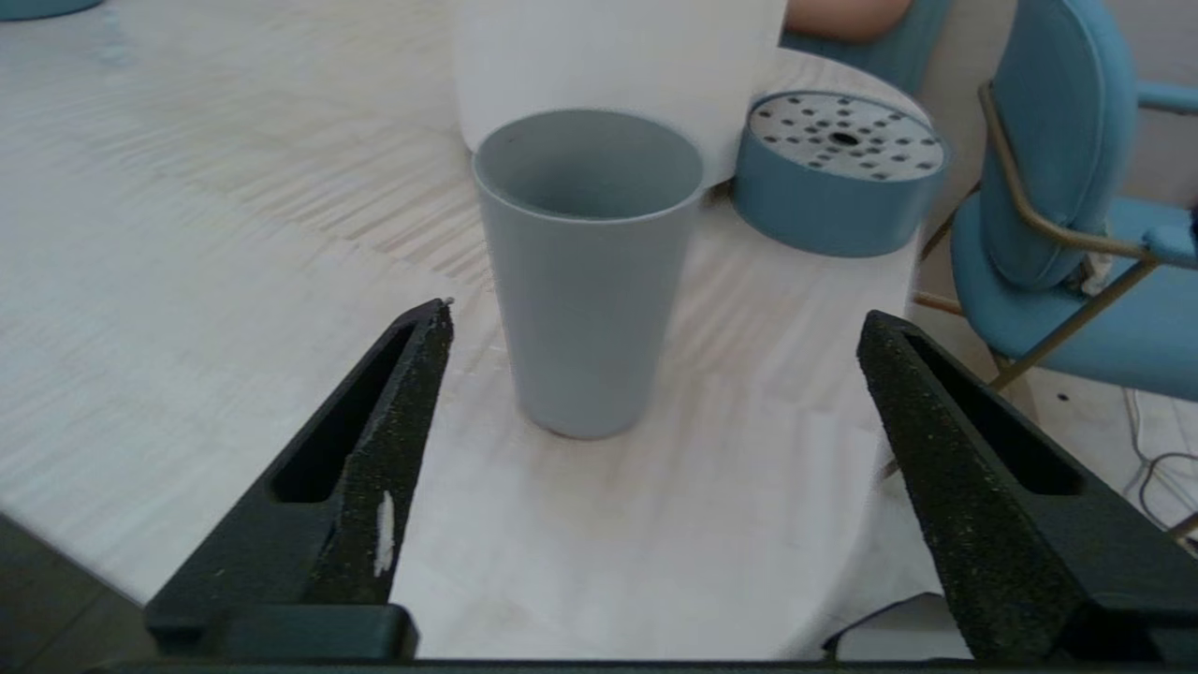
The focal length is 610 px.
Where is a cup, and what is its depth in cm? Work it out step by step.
Location: (588, 174)
Edges: (578, 110), (634, 423)
Span in pixels = √((634 - 578)² + (423 - 110)²) = 318 px
Actual span ≈ 13.0 cm
Depth = focal length · actual span / span in pixels = 610 · 13.0 / 318 = 24.9 cm
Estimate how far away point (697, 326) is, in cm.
32.7
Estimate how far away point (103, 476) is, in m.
0.246
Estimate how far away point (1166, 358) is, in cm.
83.6
